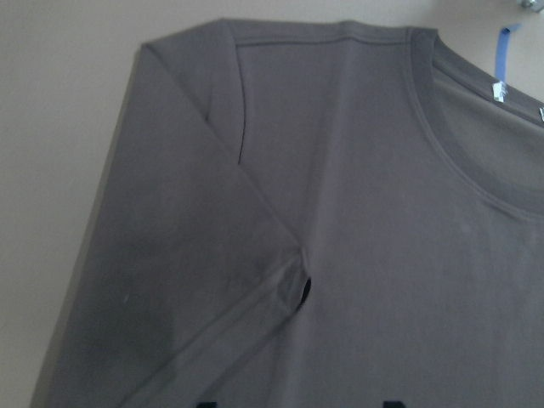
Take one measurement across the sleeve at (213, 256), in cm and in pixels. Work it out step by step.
Physical size ≈ 11.3 cm
Edges: (94, 224), (308, 282)
Size in pixels = sqrt((308 - 94)^2 + (282 - 224)^2) = 222 px
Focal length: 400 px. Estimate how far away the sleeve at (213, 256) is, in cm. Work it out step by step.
Depth = focal length * physical size / size in pixels = 400 * 11.3 / 222 = 20.4 cm
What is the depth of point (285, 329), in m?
0.207
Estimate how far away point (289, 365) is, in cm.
20.3
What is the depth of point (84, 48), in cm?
20.5
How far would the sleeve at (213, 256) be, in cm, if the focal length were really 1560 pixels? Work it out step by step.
Depth = focal length * physical size / size in pixels = 1560 * 11.3 / 222 = 79.4 cm
